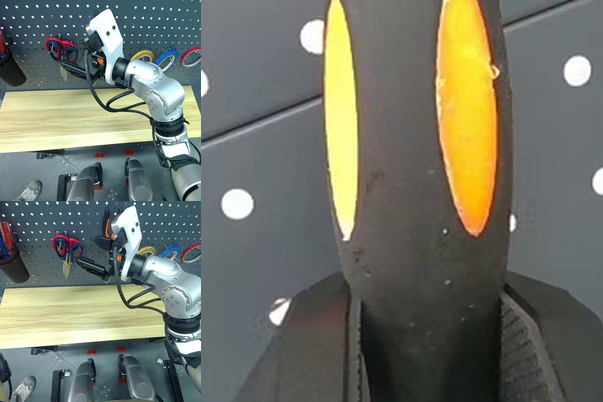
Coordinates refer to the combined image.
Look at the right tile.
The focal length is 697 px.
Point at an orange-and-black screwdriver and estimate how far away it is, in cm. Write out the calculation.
Position in the image: (410, 157)
Opposite edges: (336, 218), (511, 210)
Span in the image = sqrt((511 - 336)**2 + (218 - 210)**2) = 175 px
Actual span ~ 2.1 cm
Depth = focal length * actual span / span in the image = 697 * 2.1 / 175 = 8.4 cm
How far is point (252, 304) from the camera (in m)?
0.132
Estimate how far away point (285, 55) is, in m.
0.123
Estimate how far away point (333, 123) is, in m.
0.087
